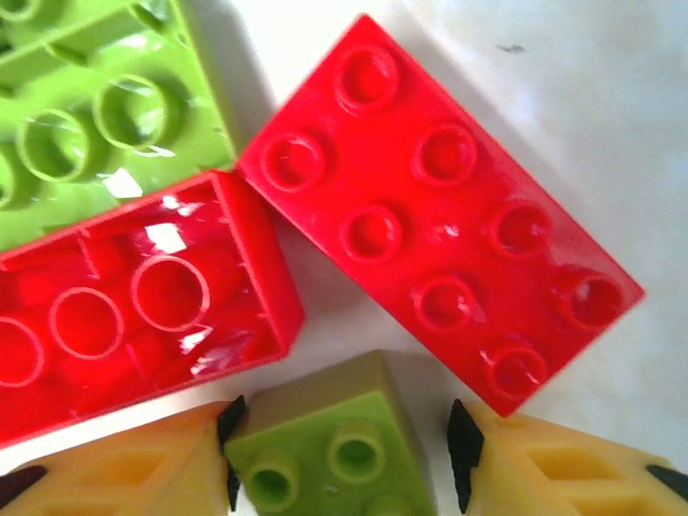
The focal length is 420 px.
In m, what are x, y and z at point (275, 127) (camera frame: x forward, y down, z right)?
(0.066, -0.021, -0.011)

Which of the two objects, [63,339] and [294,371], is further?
[294,371]

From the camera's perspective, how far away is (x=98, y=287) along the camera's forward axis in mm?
74

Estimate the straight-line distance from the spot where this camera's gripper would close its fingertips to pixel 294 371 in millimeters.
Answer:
16

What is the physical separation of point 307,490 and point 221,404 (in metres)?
0.025

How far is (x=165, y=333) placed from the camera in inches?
3.14

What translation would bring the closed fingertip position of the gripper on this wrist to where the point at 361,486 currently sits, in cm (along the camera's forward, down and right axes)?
(-1.8, 0.5, 0.3)

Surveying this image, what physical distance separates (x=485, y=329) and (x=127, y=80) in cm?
7.9

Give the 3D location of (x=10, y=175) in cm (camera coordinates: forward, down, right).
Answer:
(8.2, -1.7, -6.6)

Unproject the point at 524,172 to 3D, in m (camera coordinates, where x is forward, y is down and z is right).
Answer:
(0.065, -0.014, 0.028)

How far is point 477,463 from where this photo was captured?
0.253 ft

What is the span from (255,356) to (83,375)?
37 millimetres

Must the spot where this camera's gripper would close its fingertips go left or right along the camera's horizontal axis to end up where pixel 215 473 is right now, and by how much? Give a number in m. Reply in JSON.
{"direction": "left", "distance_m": 0.024}

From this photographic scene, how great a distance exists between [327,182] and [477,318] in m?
0.033

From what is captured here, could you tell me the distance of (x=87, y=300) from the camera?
76 mm

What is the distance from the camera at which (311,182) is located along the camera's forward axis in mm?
65

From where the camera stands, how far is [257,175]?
0.067m

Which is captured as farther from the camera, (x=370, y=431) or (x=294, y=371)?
(x=294, y=371)

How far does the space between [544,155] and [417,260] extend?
0.124 ft

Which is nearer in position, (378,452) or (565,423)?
(378,452)

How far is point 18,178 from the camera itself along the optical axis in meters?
0.083

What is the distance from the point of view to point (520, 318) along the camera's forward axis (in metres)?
0.069

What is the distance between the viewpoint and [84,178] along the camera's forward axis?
0.084 m

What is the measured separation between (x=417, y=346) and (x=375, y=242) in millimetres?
34
